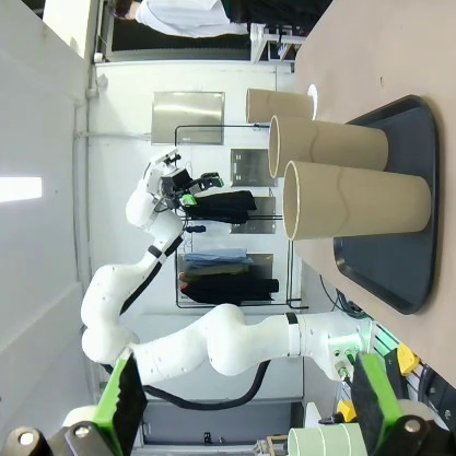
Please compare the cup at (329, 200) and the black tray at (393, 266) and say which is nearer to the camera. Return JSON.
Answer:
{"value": "cup"}
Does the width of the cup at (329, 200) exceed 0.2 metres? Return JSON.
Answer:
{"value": false}
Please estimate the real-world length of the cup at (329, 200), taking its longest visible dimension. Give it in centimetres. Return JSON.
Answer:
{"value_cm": 17.3}
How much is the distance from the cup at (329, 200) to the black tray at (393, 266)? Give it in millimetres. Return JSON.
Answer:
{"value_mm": 180}
